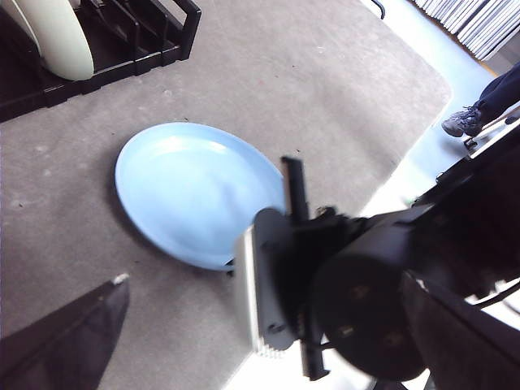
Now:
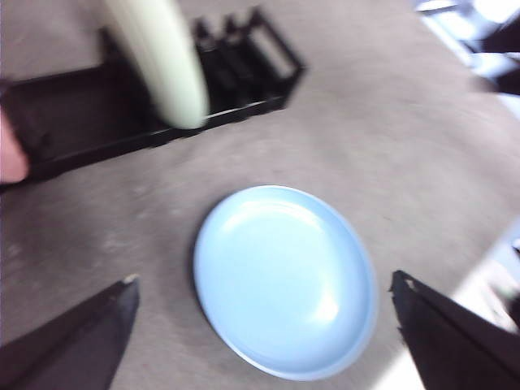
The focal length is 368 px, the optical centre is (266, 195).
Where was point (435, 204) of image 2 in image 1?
[343, 134]
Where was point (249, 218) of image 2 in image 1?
[162, 162]
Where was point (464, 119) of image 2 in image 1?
[364, 56]
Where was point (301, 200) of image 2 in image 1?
[213, 140]
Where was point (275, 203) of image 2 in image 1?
[187, 146]
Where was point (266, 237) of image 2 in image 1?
[182, 178]
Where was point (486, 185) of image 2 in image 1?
[388, 113]
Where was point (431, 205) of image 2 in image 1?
[339, 135]
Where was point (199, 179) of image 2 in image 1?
[105, 132]
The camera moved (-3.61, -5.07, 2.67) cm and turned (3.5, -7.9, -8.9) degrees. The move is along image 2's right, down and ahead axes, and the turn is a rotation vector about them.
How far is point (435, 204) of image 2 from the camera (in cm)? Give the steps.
In image 1: (343, 134)
Lens distortion: small
With the camera's turn undone = (343, 134) rotated by (-3.5, 7.9, 8.9) degrees = (404, 172)
Parallax in y = 172 - 204 = -32 px
Pixels from centre = 172 - 195 = -23 px
Depth = (focal length * move down - pixels from centre * move ahead) / parallax = (368 * (-5.07) - (-23) * 2.67) / (-32) = (-1865.76 - (-61.41)) / (-32) = -1804.35 / (-32) = 56.4 cm
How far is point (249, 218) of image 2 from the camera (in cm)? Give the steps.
In image 1: (162, 162)
Lens distortion: small
With the camera's turn undone = (162, 162) rotated by (-3.5, 7.9, 8.9) degrees = (220, 174)
Parallax in y = 174 - 218 = -44 px
Pixels from centre = 174 - 195 = -21 px
Depth = (focal length * move down - pixels from centre * move ahead) / parallax = (368 * (-5.07) - (-21) * 2.67) / (-44) = (-1865.76 - (-56.07)) / (-44) = -1809.69 / (-44) = 41.1 cm
